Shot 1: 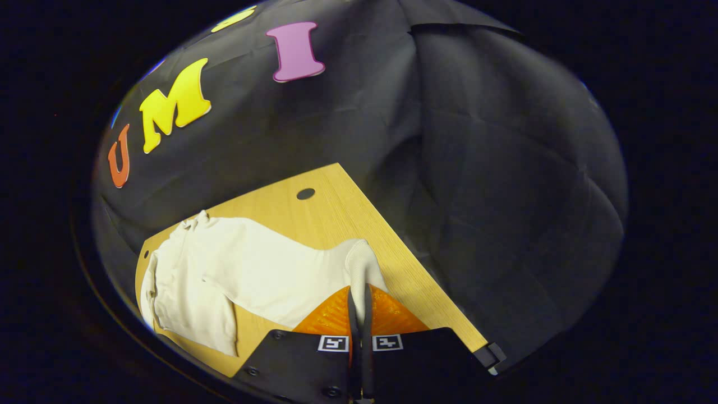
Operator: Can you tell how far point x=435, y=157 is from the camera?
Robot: Estimated at 576mm.
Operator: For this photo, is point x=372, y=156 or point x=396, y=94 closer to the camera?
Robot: Closer: point x=396, y=94
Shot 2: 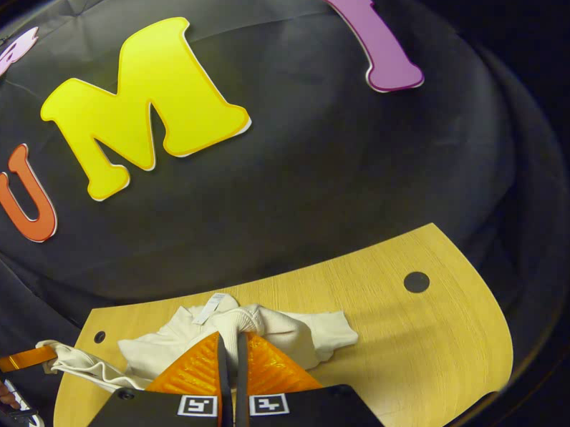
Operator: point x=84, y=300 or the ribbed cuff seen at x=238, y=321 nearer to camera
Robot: It's the ribbed cuff seen at x=238, y=321.
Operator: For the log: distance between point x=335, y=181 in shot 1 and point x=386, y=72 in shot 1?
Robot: Straight line: 469mm.
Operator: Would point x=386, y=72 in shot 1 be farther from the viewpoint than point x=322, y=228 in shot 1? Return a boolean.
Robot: True
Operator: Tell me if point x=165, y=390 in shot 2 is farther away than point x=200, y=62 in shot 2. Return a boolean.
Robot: False
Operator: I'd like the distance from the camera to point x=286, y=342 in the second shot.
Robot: 146mm from the camera.
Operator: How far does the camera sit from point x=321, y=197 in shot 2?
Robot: About 427mm.
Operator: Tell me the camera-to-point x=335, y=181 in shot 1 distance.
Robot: Depth: 523mm.
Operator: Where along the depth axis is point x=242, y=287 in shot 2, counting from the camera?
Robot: The depth is 525mm.
